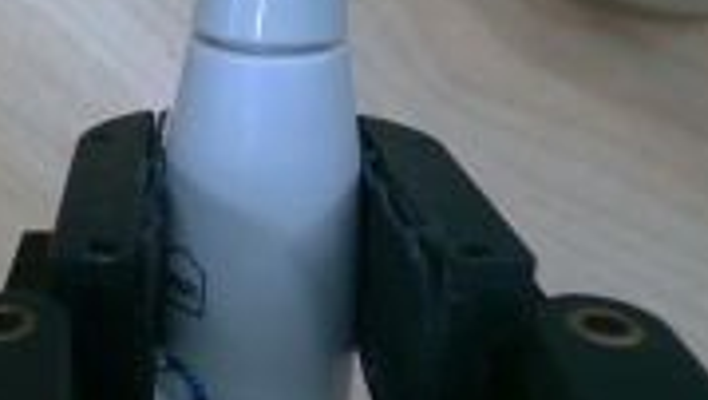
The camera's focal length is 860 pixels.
Taking depth into account, the electric toothbrush at (255, 231) and the surface at (361, 156) are 1.7cm apart.
Looking at the electric toothbrush at (255, 231) and the surface at (619, 235), what sits nearer the lens is the electric toothbrush at (255, 231).
The surface at (219, 97) is at a depth of 8.7cm.
The distance of the surface at (219, 97) from the surface at (330, 25) is about 1.3cm.
Of the surface at (361, 156) and the surface at (88, 267), the one in front from the camera's view is the surface at (88, 267).
The camera depth at the surface at (583, 192) is 19.2cm.
The z-distance from the camera to the surface at (520, 45) is 19.7cm.
Along the camera's viewing axis, the surface at (330, 25) is 8.8cm out.
